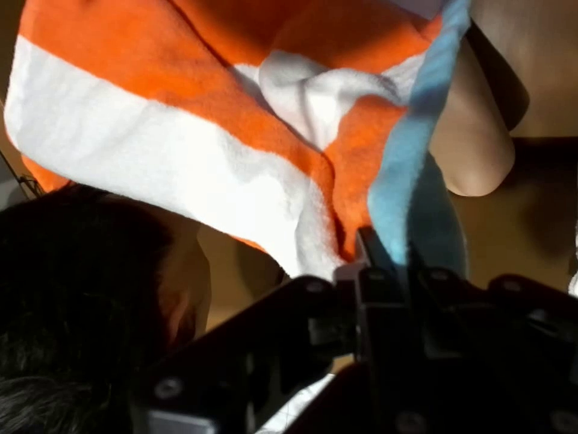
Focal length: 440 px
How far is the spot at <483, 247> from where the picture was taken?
0.72 metres

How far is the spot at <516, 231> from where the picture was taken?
0.73 metres

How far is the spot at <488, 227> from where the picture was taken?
0.74 metres

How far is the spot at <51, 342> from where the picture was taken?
0.29 metres

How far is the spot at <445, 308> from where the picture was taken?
0.11 metres

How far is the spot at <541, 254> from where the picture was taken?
0.69 metres

